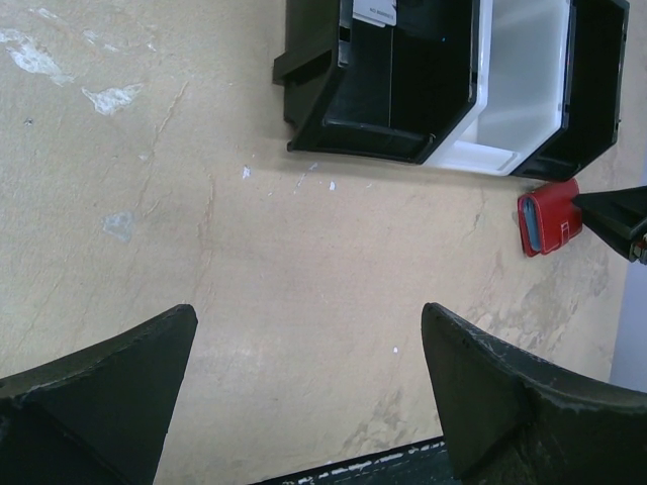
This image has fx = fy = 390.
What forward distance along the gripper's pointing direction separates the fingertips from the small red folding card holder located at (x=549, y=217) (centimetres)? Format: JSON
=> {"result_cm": 24.6}
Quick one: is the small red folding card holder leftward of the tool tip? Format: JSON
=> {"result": false}
